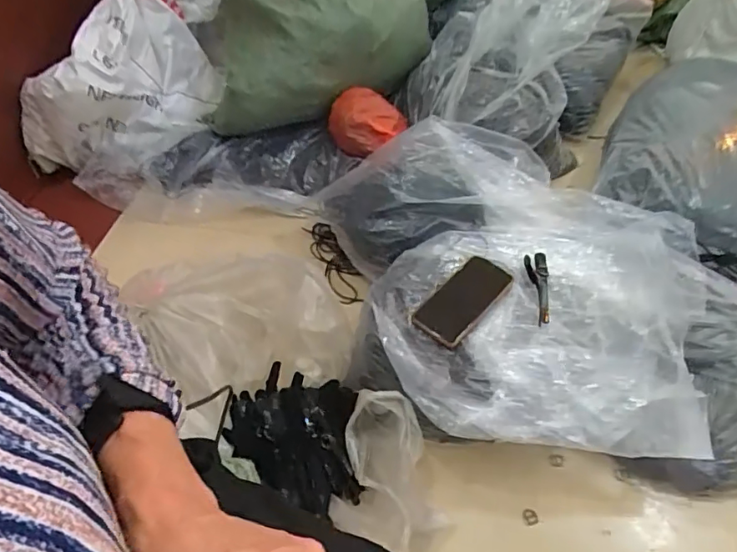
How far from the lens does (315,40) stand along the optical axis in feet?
3.387

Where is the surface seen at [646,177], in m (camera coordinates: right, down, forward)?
(0.544, -0.194, 1.028)

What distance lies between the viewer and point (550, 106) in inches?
47.48

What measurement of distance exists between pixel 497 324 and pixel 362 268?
1.058 feet

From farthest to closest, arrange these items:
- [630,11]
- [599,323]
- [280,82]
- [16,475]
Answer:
1. [630,11]
2. [280,82]
3. [599,323]
4. [16,475]

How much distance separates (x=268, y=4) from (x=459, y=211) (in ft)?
1.918

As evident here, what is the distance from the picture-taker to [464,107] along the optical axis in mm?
1189

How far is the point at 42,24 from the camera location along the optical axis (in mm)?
1148

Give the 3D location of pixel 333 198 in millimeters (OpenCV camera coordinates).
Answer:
(-68, -152, 1008)

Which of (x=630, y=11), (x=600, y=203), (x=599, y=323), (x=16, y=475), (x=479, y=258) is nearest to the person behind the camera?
(x=16, y=475)

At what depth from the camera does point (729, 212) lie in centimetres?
98.5

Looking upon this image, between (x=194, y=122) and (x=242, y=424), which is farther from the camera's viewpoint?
(x=194, y=122)

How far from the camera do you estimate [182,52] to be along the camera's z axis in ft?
3.891

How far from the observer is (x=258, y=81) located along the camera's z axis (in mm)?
1161

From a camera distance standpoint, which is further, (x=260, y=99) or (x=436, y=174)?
(x=260, y=99)

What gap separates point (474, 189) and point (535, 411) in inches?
16.46

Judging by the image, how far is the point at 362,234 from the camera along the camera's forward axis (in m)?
0.957

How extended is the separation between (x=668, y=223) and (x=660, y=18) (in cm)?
131.8

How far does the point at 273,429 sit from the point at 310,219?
0.475 m

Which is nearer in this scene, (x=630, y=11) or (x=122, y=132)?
(x=122, y=132)

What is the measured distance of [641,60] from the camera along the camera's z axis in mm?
1667

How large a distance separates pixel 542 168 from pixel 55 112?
3.413 feet

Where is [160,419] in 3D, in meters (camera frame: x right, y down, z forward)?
(-0.120, 0.083, 0.297)
